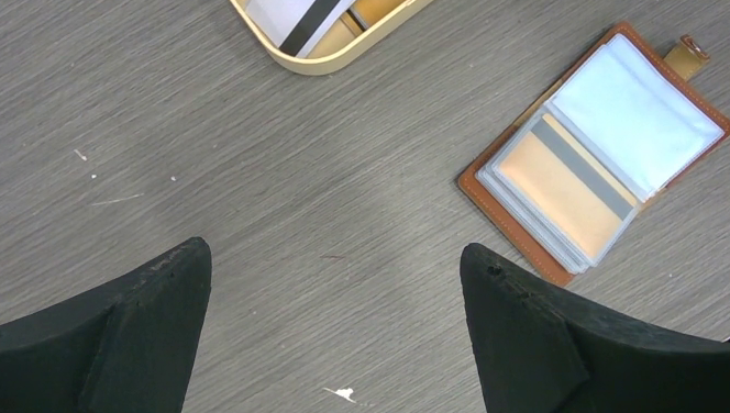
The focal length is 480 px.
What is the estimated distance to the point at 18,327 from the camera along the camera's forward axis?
0.07 metres

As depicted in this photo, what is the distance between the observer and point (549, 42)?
12.89 inches

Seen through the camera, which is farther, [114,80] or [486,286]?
[114,80]

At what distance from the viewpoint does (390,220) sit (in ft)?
1.07

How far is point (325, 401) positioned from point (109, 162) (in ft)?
0.73

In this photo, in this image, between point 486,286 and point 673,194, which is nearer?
point 486,286

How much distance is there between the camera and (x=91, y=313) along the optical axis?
0.08 m

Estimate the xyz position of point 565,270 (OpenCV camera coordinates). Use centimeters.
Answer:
(13.4, 4.3, 32.6)

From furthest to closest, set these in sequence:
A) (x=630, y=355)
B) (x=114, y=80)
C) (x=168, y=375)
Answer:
1. (x=114, y=80)
2. (x=168, y=375)
3. (x=630, y=355)

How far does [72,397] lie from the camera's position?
71 mm

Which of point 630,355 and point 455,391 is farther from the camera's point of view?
point 455,391

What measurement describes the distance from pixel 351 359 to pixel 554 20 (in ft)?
0.89

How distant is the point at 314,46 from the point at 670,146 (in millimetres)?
243

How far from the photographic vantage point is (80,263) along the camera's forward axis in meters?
0.32

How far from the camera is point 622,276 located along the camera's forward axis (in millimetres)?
334

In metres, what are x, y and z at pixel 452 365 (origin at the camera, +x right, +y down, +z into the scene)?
(0.059, 0.108, 0.331)

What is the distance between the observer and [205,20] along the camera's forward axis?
0.32 metres

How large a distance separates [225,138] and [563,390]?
0.926ft

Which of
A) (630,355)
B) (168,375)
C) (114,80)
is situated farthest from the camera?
(114,80)

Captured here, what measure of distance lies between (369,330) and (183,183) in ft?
0.54

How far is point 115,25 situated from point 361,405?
12.32 inches

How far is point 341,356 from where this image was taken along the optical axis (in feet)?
1.08

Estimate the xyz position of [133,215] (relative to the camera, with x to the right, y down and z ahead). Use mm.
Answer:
(-160, 6, 320)
